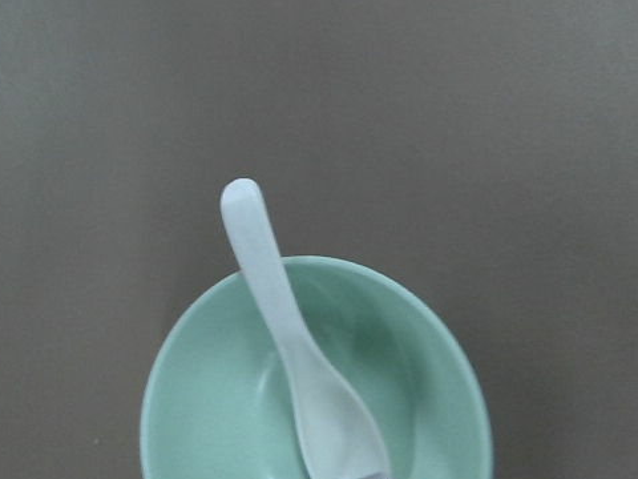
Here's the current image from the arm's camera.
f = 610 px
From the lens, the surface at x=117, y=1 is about 35.6 cm away.
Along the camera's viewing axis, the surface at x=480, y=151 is 28.3 cm out.
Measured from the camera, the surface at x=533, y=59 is 28.2 cm away.
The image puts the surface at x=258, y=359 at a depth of 27.8 cm.
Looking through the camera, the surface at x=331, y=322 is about 27.1 cm away.
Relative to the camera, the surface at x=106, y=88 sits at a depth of 34.9 cm.
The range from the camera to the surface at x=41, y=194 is 35.1 cm.
